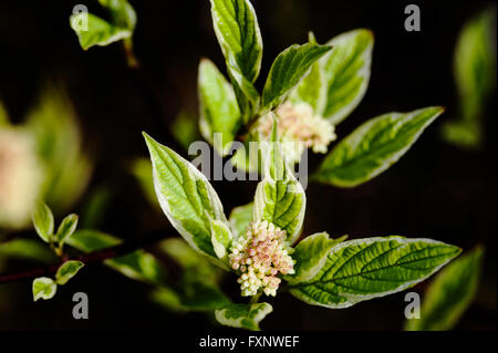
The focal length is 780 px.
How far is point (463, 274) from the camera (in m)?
0.370
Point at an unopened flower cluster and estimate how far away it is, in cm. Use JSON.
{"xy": [299, 128], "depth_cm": 30.4}
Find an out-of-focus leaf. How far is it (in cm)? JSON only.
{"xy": [374, 147], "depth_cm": 30.6}
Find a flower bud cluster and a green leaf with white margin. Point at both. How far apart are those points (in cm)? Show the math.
Flower bud cluster: pixel (261, 258), depth ≈ 26.5 cm
Green leaf with white margin: pixel (372, 269), depth ≈ 26.5 cm
Gap in the image plane ≈ 3.8 cm
Depth gap = 26.5 - 26.5 = 0.0 cm
Total distance = √(gap in the image plane² + depth gap²) = √(3.8² + 0.0²) = 3.8 cm
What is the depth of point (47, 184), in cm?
43.0
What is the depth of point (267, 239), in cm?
26.8
